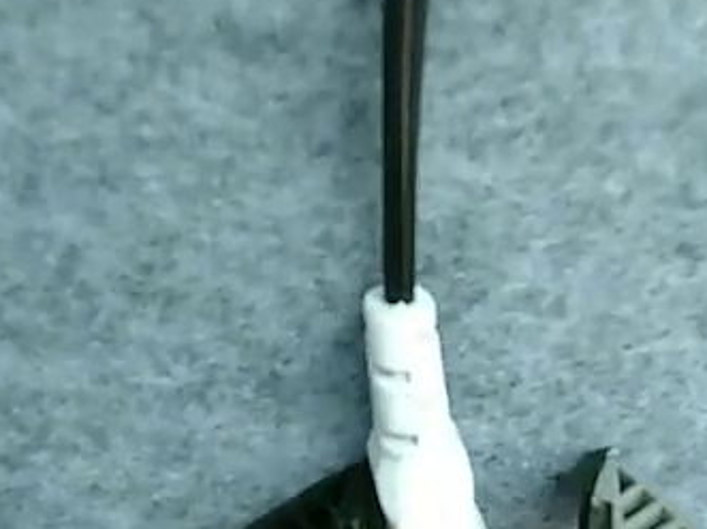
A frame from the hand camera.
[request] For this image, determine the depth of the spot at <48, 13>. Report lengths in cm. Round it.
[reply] 9 cm
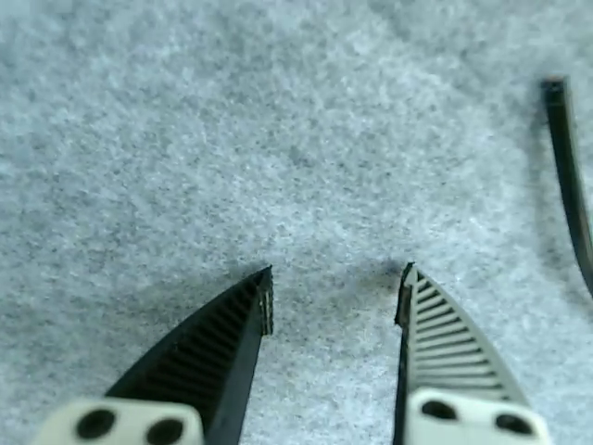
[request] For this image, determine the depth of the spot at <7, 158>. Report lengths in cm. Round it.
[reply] 10 cm
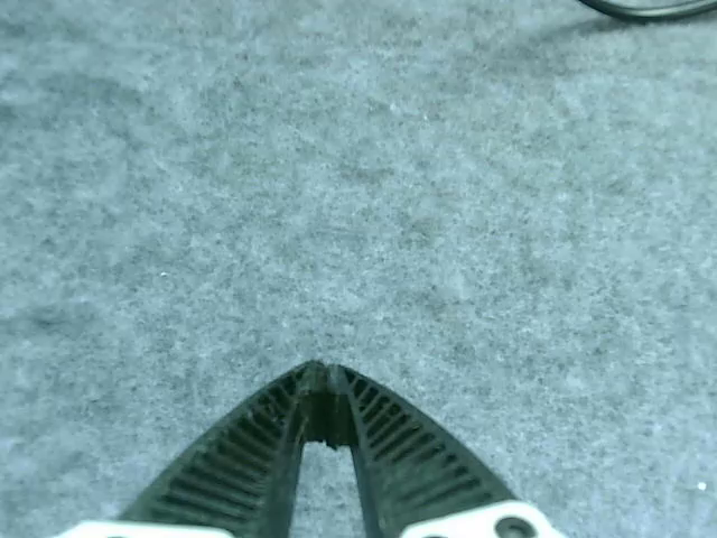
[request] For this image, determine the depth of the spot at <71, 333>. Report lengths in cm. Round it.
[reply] 14 cm
